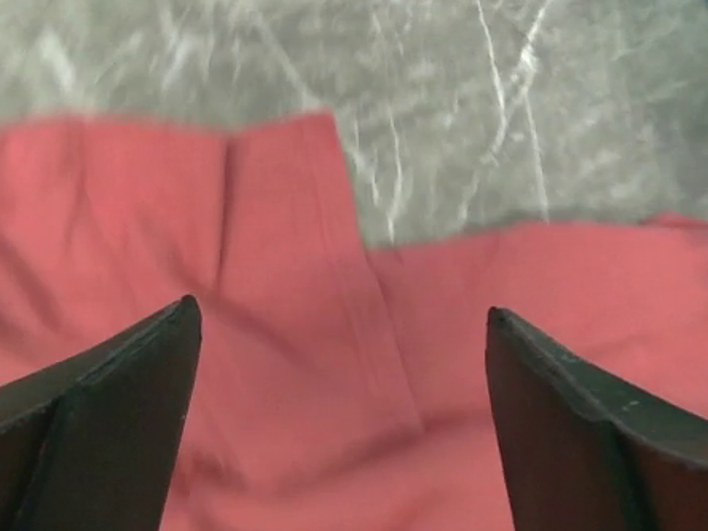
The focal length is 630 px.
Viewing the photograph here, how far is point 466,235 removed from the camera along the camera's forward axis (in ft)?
1.26

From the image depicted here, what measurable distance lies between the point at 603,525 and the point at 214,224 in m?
0.29

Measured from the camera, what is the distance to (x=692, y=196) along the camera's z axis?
0.44 m

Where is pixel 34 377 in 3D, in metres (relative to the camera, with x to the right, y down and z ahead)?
(-0.050, 0.017, 0.098)

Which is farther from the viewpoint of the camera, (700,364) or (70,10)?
(700,364)

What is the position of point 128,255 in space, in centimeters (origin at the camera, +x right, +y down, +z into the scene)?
(-11.7, -0.5, 32.4)

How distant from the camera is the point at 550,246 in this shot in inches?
15.70

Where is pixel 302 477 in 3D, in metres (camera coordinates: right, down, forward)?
(-0.028, 0.114, 0.341)

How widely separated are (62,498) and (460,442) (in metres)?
0.31

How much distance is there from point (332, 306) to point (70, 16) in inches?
8.23

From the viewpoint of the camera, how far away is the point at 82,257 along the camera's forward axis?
12.54 inches

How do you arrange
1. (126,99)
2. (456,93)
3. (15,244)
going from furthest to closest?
(456,93)
(126,99)
(15,244)

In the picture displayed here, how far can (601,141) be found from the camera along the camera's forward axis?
419mm

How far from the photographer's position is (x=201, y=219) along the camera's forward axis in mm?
336

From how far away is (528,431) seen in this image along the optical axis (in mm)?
109

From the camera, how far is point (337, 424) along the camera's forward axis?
34.8 cm

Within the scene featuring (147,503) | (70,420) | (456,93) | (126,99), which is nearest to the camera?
(70,420)

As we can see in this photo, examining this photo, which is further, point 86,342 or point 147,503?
point 86,342

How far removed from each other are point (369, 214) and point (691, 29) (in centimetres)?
29.7

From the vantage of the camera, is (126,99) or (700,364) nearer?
(126,99)

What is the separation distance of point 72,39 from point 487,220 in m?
0.26

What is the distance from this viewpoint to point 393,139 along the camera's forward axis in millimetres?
374

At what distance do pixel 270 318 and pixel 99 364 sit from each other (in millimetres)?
240
